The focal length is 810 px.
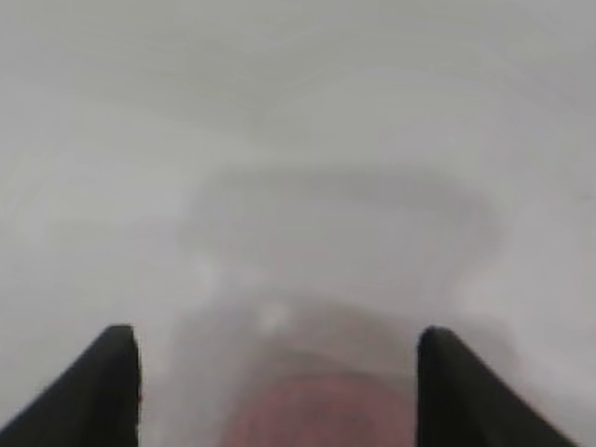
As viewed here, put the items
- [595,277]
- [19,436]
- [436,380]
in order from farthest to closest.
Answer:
[595,277]
[436,380]
[19,436]

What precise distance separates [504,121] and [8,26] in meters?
0.154

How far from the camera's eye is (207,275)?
24.1 centimetres

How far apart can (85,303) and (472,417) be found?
16.8 centimetres

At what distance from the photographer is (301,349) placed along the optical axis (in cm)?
23.7

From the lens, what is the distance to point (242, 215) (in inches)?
9.48

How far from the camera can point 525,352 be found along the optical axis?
0.232 metres

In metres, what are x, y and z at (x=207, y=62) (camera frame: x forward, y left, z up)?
(0.244, 0.028, 0.049)

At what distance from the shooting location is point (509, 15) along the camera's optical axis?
239mm

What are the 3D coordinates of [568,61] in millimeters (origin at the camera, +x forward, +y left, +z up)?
(237, -78, 47)

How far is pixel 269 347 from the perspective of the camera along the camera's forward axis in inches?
9.37

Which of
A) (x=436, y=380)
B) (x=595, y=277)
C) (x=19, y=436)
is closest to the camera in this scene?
(x=19, y=436)

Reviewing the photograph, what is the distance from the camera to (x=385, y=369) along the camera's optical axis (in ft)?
0.770

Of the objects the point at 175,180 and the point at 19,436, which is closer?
the point at 19,436

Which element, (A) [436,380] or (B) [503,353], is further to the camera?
(B) [503,353]

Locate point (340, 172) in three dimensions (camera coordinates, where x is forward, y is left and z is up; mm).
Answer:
(239, -13, 15)

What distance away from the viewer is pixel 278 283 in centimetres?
23.9

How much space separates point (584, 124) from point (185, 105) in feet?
0.383

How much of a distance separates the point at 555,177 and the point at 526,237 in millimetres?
19

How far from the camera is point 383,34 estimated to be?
9.49 inches

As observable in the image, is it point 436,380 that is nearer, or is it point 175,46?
point 436,380

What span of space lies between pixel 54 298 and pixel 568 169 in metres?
0.154

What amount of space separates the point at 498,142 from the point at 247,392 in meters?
0.102
